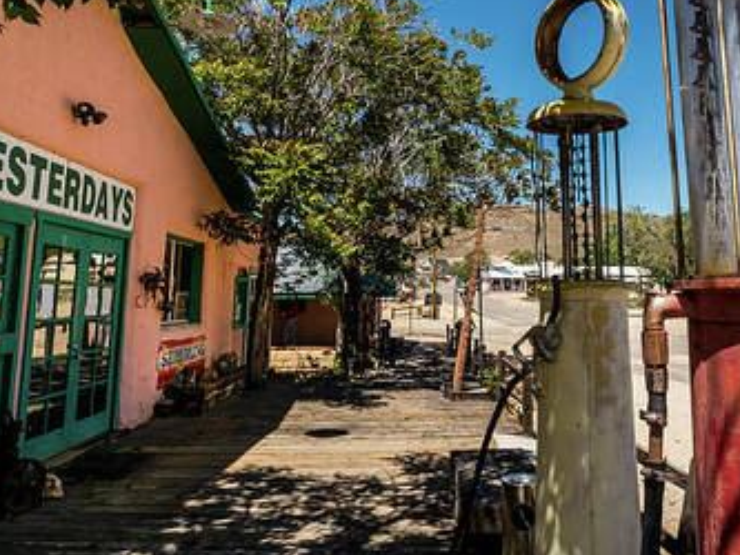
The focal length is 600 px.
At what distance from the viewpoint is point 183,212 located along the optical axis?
10.5 m

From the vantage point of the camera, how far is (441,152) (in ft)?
44.4

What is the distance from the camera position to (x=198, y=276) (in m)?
11.8

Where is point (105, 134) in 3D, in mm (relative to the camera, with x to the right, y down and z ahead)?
(-3450, -1896, 7827)

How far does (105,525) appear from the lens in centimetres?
570

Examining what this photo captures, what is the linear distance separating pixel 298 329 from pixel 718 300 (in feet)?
77.5

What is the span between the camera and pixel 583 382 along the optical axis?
2.37m

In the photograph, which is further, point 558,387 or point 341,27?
point 341,27

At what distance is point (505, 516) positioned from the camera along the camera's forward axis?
14.6ft

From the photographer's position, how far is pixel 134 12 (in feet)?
25.8

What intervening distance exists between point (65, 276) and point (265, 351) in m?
6.91

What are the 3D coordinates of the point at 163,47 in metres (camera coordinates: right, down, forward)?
(-2.95, -3.30, 8.39)

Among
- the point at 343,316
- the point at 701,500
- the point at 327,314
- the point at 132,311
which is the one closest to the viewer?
the point at 701,500

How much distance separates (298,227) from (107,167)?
4.58 m

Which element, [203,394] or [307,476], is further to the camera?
[203,394]

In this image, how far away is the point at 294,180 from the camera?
10717mm

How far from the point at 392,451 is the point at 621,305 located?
6.47 metres

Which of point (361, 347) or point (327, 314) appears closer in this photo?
point (361, 347)

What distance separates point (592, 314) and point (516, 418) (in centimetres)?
860

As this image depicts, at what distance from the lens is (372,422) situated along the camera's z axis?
1040cm

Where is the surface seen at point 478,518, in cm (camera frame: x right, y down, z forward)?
(85, 183, 480)

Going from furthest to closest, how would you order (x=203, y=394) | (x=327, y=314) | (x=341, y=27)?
(x=327, y=314) > (x=341, y=27) > (x=203, y=394)

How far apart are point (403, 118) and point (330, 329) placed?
1281 cm
